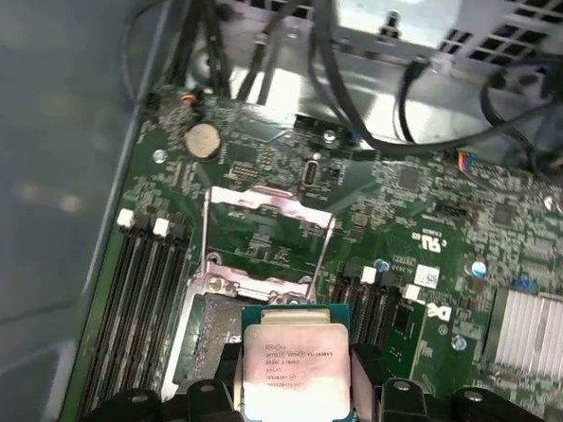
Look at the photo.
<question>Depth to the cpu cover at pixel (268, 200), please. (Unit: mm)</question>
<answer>219 millimetres.</answer>
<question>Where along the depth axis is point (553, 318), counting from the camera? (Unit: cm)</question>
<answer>21.0 centimetres.</answer>
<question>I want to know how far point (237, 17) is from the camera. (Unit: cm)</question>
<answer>24.7 centimetres.</answer>
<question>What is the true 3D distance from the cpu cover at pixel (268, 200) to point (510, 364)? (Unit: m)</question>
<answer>0.164 metres.</answer>
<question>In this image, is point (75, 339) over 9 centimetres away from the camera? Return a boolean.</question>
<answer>True</answer>
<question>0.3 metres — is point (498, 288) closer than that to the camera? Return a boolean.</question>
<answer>True</answer>
